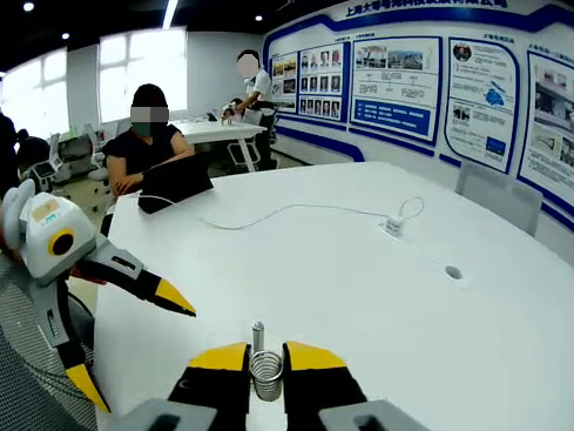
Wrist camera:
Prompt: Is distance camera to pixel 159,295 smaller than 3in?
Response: Nope.

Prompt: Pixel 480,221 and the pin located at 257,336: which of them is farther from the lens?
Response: pixel 480,221

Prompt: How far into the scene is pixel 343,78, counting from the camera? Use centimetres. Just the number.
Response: 265.1

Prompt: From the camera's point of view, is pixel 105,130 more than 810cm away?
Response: Nope.

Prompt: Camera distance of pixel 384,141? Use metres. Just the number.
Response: 2.435

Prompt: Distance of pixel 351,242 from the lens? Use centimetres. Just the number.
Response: 48.3

